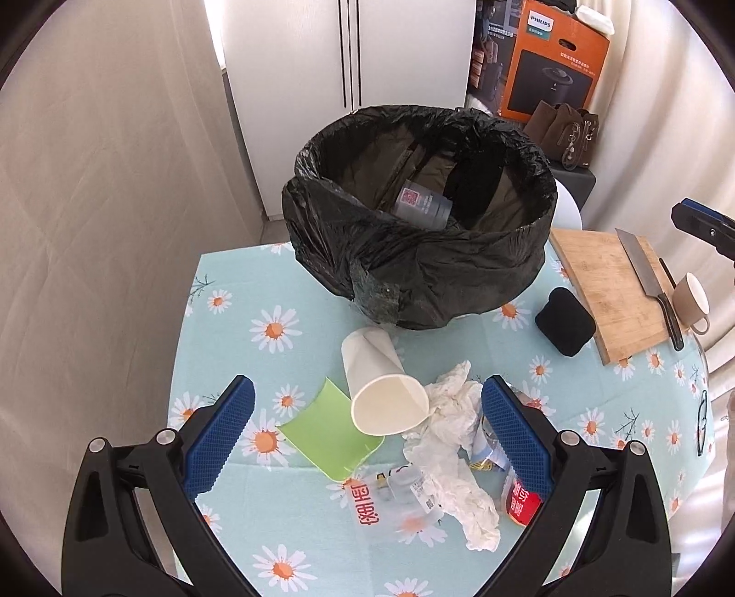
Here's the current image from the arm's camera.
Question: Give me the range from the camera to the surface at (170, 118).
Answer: 49.8 centimetres

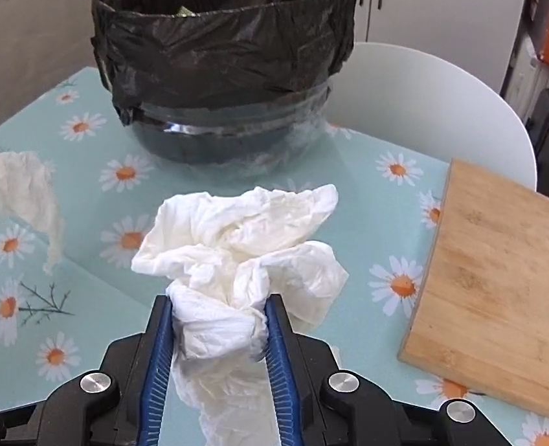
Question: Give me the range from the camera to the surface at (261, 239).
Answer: 13.6 centimetres

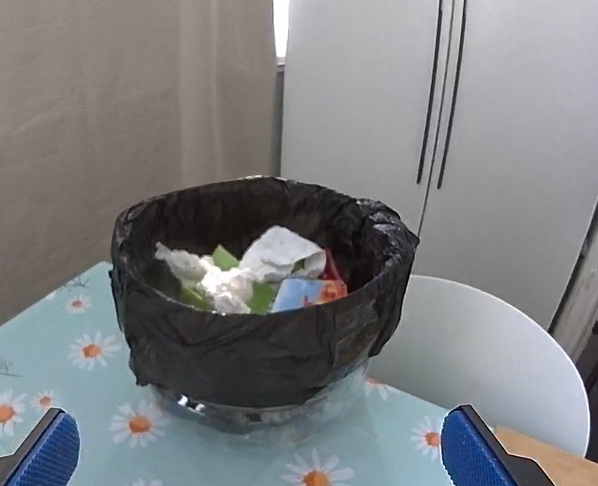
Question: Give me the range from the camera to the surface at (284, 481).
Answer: 37.1 centimetres

